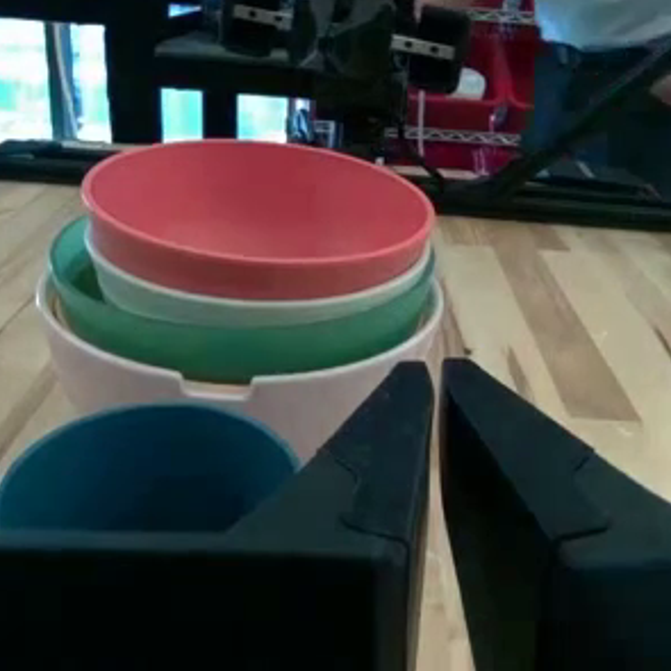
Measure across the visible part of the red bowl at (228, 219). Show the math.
Real span ≈ 13.7 cm
Edges: (92, 220), (433, 220)
Apparent span = 433 − 92 = 341 px
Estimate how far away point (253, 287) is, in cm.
26.3
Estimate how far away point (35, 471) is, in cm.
20.9
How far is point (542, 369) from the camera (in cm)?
47.2
